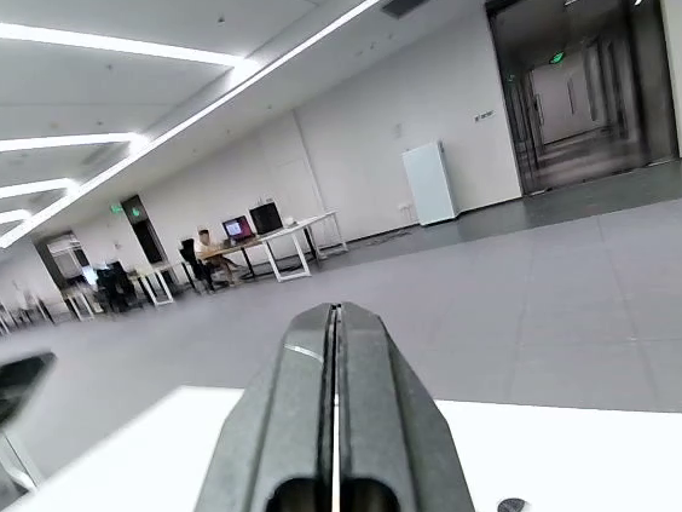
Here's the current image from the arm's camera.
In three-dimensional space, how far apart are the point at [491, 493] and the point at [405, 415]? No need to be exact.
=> 35 cm.
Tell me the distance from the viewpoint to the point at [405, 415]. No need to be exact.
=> 6 cm.
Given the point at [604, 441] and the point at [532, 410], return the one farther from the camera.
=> The point at [532, 410].
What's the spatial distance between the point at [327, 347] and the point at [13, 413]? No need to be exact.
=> 24 cm.
